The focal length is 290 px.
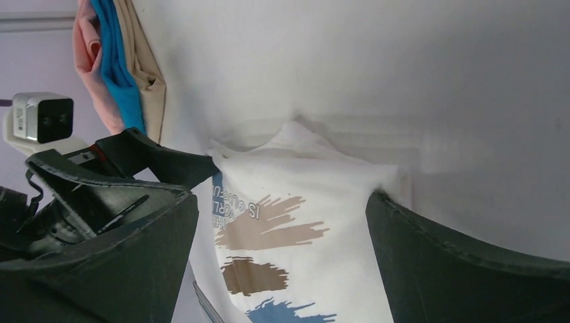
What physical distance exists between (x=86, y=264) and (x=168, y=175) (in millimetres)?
285

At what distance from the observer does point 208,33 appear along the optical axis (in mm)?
264

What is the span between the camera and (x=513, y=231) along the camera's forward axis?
0.11m

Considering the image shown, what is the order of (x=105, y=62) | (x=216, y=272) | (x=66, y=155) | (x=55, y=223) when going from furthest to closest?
(x=216, y=272) → (x=105, y=62) → (x=66, y=155) → (x=55, y=223)

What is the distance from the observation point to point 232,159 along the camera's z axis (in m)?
0.27

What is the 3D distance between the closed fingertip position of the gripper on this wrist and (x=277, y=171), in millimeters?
64

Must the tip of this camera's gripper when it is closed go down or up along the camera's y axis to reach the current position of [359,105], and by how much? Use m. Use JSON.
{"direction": "up", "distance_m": 0.045}

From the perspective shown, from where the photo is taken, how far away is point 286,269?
0.773 feet

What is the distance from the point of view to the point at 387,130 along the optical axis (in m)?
0.14

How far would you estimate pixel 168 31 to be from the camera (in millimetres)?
351

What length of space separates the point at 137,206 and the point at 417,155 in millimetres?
215

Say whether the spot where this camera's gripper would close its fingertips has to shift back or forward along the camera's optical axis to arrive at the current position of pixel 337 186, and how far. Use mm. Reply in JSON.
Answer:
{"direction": "forward", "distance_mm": 24}

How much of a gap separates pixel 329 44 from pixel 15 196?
0.33 m

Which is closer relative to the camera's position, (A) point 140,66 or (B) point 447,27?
(B) point 447,27

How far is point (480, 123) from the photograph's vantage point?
0.10m

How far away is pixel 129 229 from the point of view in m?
0.10

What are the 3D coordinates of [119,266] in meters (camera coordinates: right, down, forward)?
(-0.044, 0.029, 0.079)

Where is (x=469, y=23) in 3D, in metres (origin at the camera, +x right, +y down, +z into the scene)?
(0.064, -0.047, 0.099)

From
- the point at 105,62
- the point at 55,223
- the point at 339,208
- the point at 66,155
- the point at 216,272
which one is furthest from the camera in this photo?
the point at 216,272

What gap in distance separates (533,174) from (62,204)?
12.07 inches

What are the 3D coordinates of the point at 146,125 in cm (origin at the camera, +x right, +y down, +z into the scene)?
(-23.6, -6.0, 50.3)

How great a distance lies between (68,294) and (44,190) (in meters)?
0.24

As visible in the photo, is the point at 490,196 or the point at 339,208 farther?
the point at 339,208

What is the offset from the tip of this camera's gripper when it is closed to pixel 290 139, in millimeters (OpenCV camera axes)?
(6, -32, 50)

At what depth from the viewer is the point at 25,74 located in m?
0.61

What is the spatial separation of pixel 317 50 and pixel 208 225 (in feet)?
1.31

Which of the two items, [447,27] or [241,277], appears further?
[241,277]
